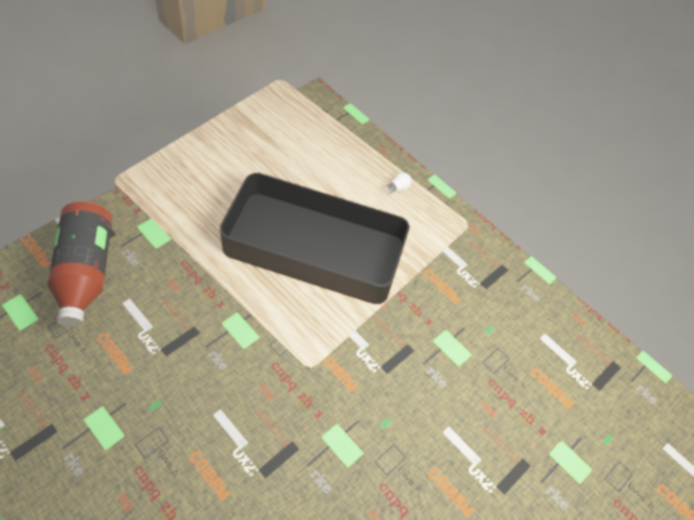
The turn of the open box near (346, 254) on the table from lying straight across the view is 17°.
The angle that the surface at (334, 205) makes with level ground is 90°.
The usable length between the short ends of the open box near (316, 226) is 25.0 cm.
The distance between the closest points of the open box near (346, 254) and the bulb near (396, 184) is 6.5 cm.
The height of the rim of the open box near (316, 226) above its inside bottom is 4.9 cm.
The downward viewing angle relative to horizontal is 57°.
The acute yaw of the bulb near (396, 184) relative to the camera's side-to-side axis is 38°.
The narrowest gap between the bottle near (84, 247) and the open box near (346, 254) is 15.3 cm.
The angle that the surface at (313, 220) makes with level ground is 0°.
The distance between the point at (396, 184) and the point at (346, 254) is 14.8 cm.
